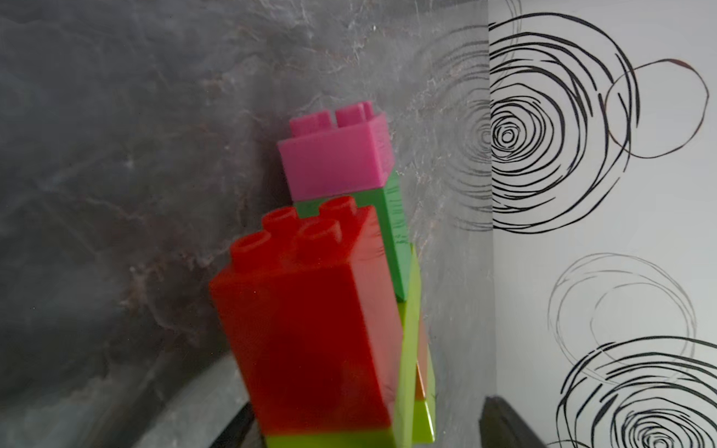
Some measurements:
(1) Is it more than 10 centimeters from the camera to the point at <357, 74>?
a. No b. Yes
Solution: b
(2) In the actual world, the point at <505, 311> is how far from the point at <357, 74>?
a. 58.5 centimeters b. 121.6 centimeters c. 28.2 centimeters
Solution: a
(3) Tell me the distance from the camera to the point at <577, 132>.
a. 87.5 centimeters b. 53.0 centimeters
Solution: b
